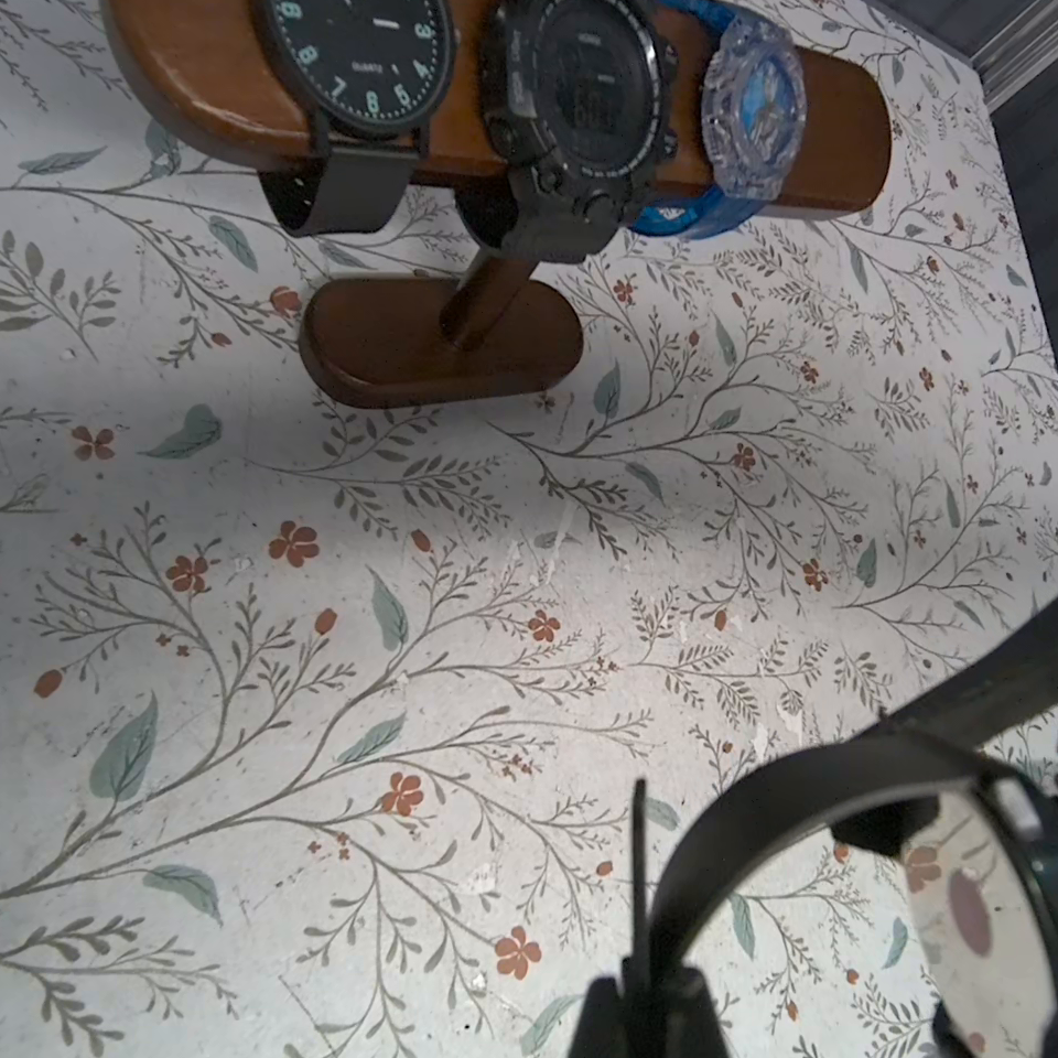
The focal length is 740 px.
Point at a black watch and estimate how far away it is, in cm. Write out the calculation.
Pixel: (353, 18)
Endpoints: (283, 84), (449, 74)
Apparent span = √((449 − 283)² + (84 − 74)²) = 166 px
True span ≈ 3.5 cm
Depth = focal length × true span ÷ apparent span = 740 × 3.5 ÷ 166 = 15.6 cm
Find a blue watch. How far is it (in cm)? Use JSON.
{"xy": [756, 73], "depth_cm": 20.5}
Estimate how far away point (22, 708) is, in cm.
22.1
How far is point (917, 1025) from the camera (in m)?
0.393
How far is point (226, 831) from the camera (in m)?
0.242
